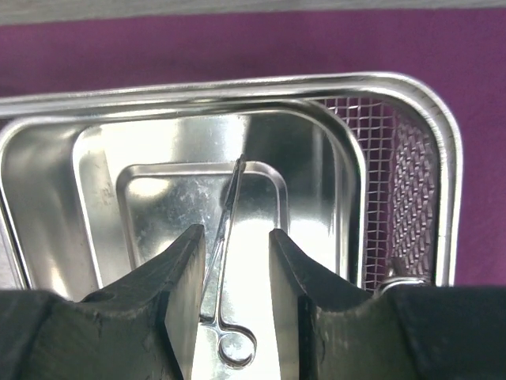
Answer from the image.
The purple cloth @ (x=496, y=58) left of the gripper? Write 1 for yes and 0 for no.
0

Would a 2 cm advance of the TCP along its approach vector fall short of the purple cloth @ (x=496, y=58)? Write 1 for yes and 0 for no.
1

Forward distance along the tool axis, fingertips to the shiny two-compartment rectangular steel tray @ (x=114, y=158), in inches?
2.1 in

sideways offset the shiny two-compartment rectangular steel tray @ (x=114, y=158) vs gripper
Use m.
left by 0.067 m

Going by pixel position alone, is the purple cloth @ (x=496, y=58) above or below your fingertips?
above

